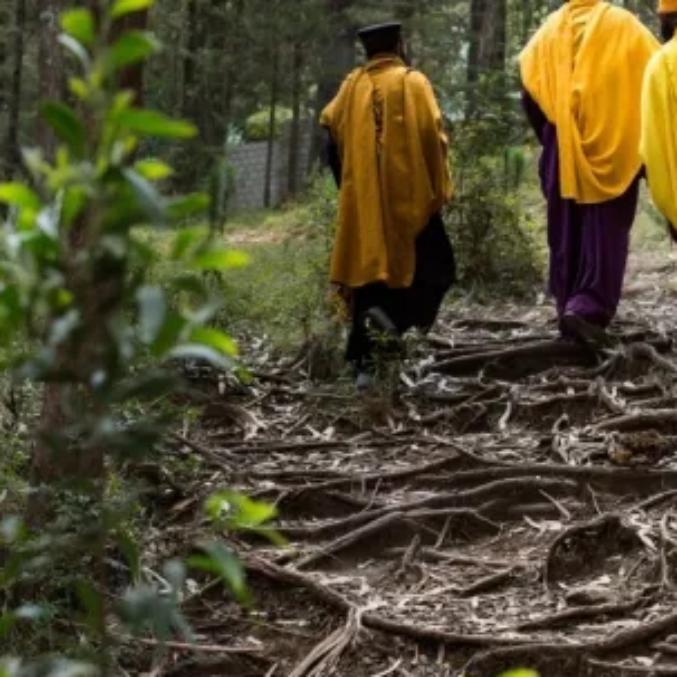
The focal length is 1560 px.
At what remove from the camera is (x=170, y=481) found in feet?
20.4

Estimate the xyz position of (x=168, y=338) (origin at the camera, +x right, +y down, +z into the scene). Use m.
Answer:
(-0.18, 0.00, 1.70)

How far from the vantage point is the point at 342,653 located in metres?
4.83

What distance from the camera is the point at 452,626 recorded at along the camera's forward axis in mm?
4905

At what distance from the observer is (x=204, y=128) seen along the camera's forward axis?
88.5 feet

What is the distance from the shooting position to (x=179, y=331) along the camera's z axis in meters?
1.71

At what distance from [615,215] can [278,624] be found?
3890 mm

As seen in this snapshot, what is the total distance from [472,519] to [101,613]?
13.0 ft

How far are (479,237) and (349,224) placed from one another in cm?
212

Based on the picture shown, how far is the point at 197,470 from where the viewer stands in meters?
6.50

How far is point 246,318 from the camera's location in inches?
385

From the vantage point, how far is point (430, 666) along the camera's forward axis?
465 cm

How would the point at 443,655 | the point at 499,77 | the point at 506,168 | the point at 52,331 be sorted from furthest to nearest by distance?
the point at 499,77 > the point at 506,168 > the point at 443,655 > the point at 52,331

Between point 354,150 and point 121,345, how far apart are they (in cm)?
655

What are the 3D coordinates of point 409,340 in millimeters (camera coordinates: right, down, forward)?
(359, 10, 7851)

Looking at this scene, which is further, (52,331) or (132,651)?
(132,651)

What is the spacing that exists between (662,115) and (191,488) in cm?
334

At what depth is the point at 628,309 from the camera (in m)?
9.38

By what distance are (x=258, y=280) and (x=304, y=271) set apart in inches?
17.0

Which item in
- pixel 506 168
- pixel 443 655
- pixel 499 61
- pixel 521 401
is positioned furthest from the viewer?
pixel 499 61

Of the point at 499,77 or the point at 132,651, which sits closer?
the point at 132,651

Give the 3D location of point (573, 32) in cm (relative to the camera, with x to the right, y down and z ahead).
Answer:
(128, -168, 840)

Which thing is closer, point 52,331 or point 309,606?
point 52,331
